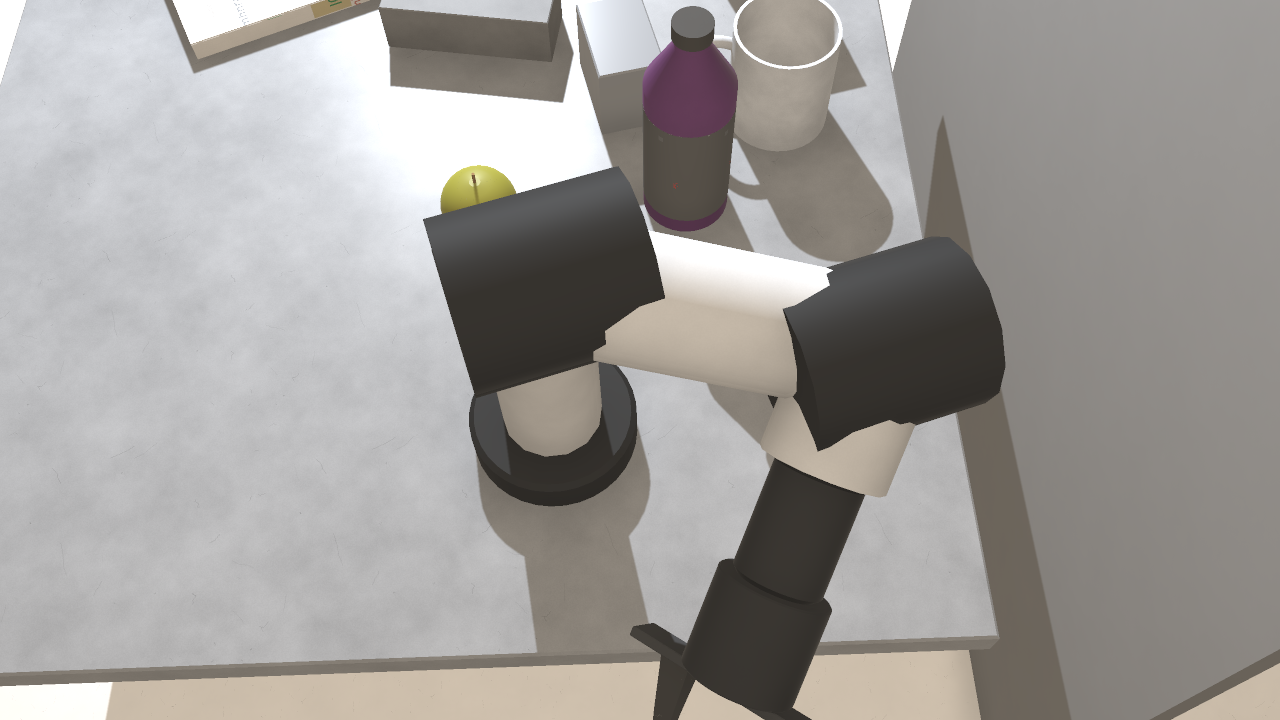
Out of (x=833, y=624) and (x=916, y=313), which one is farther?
(x=833, y=624)

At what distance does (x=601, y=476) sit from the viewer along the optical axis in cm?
79.9

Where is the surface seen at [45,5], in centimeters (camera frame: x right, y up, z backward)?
(-55.4, 33.0, -106.5)

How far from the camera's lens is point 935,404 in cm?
57.1

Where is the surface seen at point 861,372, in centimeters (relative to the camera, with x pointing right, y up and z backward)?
(10.6, -0.6, -54.7)

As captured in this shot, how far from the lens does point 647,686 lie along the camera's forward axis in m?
1.504

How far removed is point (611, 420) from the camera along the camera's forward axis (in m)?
0.814

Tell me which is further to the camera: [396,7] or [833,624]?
[396,7]

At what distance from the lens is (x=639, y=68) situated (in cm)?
92.7

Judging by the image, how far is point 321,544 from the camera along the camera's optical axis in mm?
808

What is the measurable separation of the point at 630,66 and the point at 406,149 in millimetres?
207

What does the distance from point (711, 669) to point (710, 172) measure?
417mm

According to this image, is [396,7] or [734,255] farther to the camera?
[396,7]

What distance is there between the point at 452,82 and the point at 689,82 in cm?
29.8

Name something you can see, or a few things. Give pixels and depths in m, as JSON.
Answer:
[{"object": "block", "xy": [475, 26], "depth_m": 0.999}, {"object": "mug", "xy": [777, 91], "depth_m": 0.911}]

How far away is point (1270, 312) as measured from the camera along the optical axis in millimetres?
783

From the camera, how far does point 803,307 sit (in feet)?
1.821

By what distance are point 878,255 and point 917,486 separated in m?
0.289
